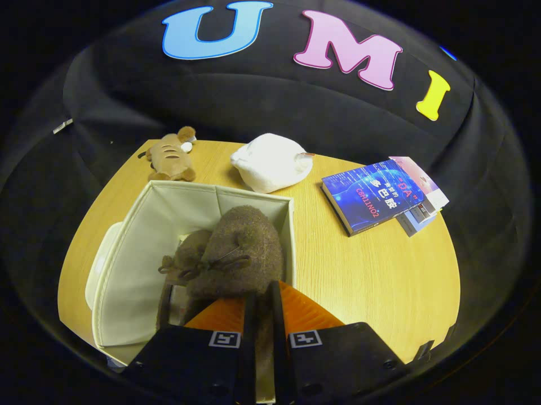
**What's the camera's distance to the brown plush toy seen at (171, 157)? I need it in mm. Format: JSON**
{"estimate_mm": 407}

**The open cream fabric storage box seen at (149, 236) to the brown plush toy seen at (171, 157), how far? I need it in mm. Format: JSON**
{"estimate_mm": 285}

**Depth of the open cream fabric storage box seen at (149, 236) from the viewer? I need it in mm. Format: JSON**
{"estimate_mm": 206}

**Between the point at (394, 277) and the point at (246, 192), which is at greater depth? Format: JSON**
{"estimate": "point at (394, 277)"}

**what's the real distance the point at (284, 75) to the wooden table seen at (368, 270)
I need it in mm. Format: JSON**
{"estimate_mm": 622}

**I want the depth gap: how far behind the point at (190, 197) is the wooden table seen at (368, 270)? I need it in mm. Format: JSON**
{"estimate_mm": 103}

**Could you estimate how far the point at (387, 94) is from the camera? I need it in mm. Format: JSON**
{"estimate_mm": 429}

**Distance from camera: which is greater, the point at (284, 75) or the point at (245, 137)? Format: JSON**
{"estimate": "point at (245, 137)"}

